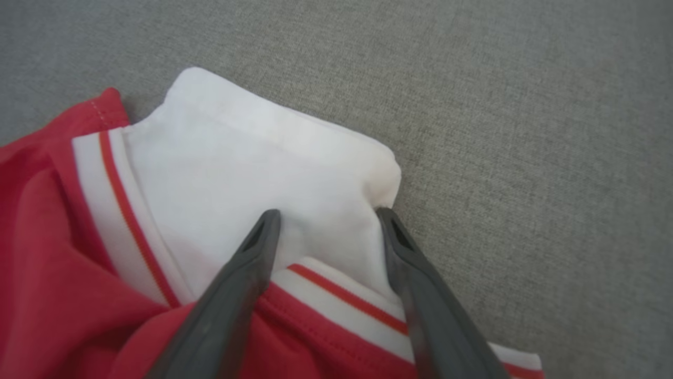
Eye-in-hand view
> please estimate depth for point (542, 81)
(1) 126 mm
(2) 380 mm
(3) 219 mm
1
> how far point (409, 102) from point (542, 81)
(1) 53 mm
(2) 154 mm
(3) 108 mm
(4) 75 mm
4
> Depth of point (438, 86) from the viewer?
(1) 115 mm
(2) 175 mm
1
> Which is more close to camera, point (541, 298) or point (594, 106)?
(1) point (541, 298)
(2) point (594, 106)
1
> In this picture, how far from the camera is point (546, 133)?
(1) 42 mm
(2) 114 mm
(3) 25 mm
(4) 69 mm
2
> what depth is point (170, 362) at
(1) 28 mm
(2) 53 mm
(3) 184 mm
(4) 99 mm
2
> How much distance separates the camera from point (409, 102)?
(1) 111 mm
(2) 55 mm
1
